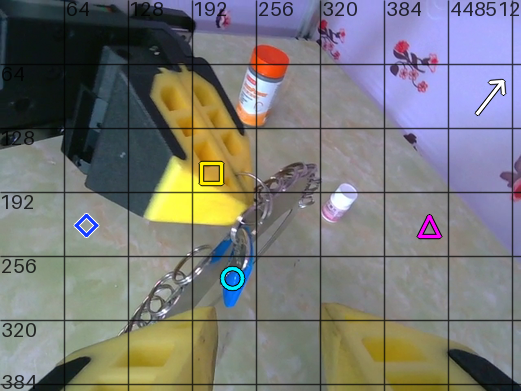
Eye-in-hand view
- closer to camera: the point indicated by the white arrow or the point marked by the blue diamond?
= point marked by the blue diamond
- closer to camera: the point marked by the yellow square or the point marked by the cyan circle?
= point marked by the yellow square
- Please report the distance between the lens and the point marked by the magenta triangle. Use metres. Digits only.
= 0.483
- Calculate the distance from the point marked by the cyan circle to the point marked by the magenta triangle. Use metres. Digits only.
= 0.434
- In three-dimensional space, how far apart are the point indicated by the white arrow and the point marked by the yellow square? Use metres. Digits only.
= 0.576
